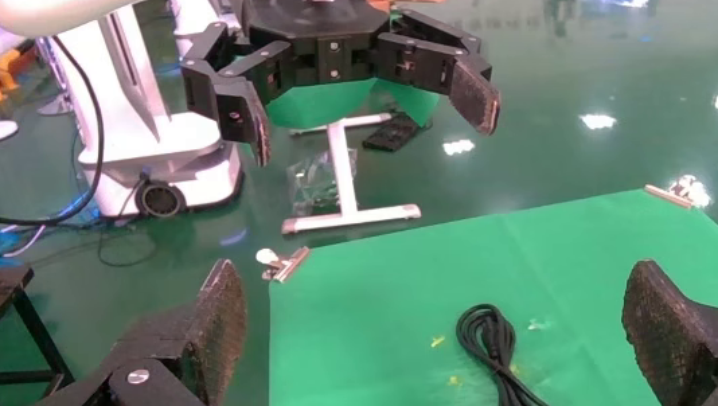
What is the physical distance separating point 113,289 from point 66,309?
0.155m

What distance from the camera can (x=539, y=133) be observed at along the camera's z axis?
2.180 meters

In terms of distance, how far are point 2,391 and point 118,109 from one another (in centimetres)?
104.3

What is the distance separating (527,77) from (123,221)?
181.2 cm

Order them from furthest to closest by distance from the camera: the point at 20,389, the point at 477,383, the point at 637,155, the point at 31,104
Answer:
the point at 31,104
the point at 637,155
the point at 20,389
the point at 477,383

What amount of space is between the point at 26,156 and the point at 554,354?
124.94 inches

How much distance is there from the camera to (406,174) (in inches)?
90.89

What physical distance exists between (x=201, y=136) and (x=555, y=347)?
2025 mm

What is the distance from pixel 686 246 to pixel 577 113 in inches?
63.53

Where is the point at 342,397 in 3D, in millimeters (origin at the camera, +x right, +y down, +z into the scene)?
(-16, 196, 582)

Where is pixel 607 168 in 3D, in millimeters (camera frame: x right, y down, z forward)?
(818, -113, 1895)

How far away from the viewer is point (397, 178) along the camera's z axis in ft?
7.529

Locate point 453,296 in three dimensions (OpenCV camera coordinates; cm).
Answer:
(11.5, 11.3, 70.0)

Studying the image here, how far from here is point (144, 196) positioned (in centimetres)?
237.7

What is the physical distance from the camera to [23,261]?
223.6 cm

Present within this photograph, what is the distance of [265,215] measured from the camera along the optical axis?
240.0 centimetres

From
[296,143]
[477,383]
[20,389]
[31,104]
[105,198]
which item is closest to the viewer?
[477,383]

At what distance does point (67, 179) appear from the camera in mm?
2841

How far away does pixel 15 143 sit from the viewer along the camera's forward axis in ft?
10.804

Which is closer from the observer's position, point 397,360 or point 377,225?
point 397,360

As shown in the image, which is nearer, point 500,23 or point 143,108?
point 143,108

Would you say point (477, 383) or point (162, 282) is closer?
point (477, 383)

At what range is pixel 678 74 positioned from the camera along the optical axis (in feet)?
8.032
